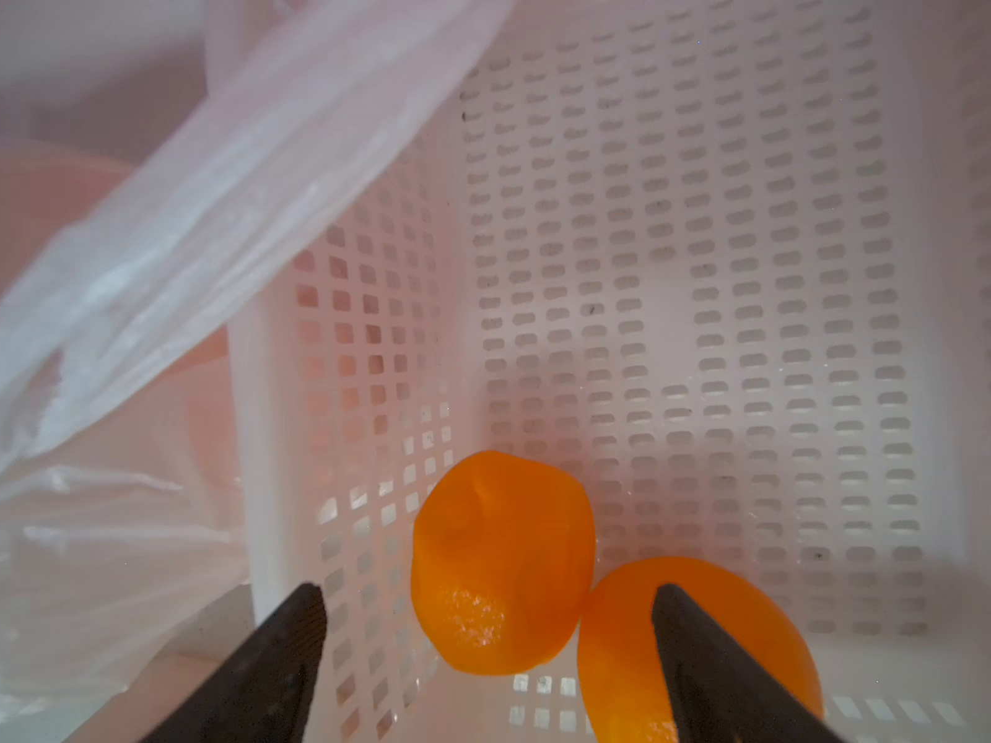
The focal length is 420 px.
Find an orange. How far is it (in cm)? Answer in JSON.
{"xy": [503, 550], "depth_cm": 13.6}
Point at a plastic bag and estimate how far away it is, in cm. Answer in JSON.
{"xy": [289, 140], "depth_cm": 7.4}
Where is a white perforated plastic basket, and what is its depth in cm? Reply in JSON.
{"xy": [714, 267], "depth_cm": 18.2}
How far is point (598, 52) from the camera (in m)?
0.192
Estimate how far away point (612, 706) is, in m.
0.128
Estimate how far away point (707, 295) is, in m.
0.183
